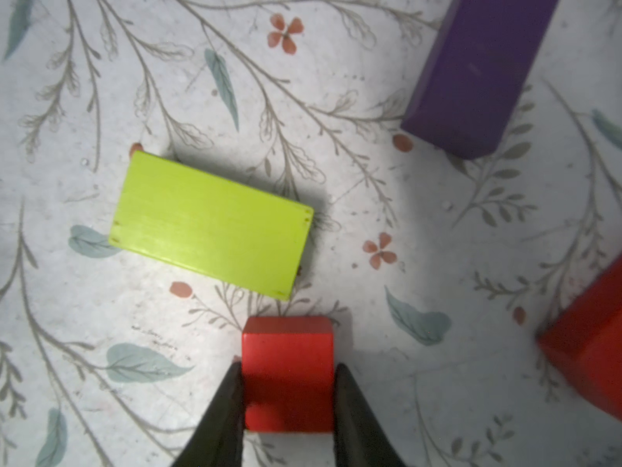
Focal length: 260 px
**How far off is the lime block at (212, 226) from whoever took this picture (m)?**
0.080 meters.

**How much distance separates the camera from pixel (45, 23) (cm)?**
8.6 centimeters.

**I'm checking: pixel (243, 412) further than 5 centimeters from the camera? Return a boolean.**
True

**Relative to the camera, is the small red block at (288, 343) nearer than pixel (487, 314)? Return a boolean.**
True

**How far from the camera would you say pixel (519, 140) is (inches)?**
4.1 inches.

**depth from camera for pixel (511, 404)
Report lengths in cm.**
10.7 centimeters.

